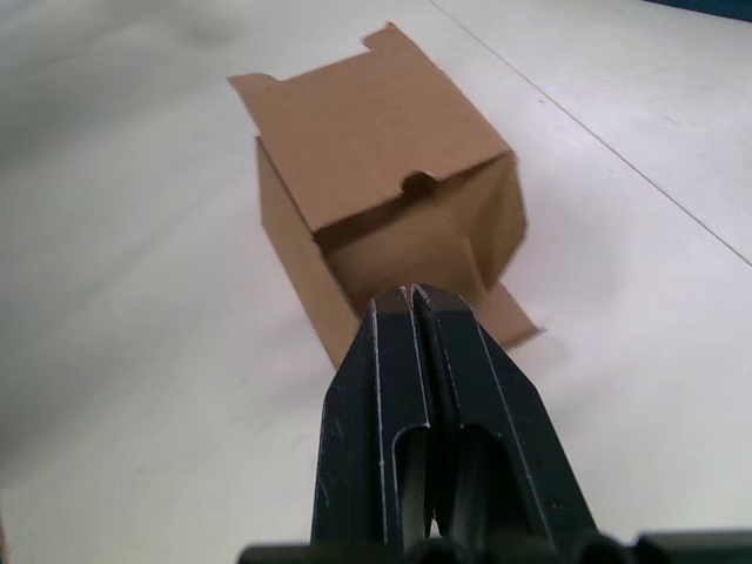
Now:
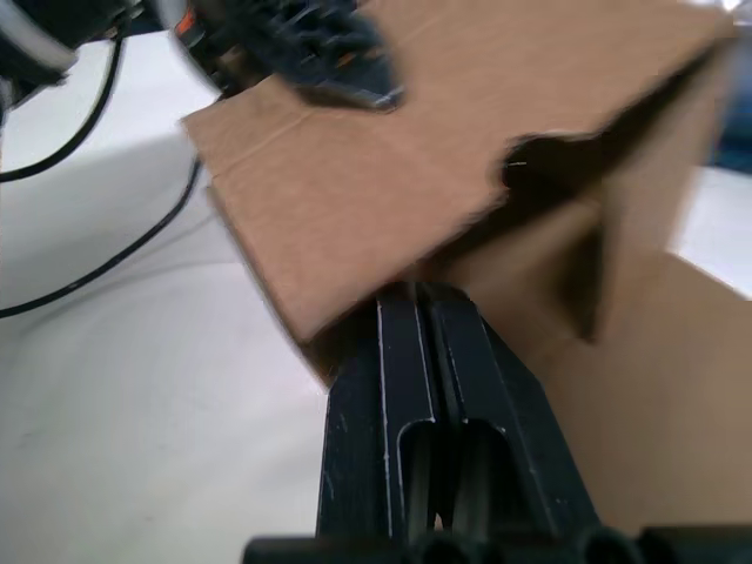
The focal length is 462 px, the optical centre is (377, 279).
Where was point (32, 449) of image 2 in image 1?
[25, 265]
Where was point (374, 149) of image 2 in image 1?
moved
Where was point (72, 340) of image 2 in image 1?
[44, 183]
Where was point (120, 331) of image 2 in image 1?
[85, 174]
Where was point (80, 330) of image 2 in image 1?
[50, 175]
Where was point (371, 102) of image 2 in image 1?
moved
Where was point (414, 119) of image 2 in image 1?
moved
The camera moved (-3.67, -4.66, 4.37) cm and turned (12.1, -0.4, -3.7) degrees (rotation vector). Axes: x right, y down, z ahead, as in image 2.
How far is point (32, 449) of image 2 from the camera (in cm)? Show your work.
Match in image 1: (25, 265)
Lens distortion: small
With the camera's turn undone = (25, 265) rotated by (-12.1, 0.4, 3.7) degrees = (25, 340)
Shift in y = 340 − 449 = -109 px
Pixels from centre = 340 − 279 = 61 px
Depth = (focal length × move down − pixels from centre × move ahead) / shift = (462 × (-4.66) − 61 × 4.37) / (-109) = (-2152.92 − 266.57) / (-109) = -2419.49 / (-109) = 22.2 cm
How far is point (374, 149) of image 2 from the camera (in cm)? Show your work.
Match in image 1: it moved, so can't triangulate
Depth by eye ≈ 10.7 cm
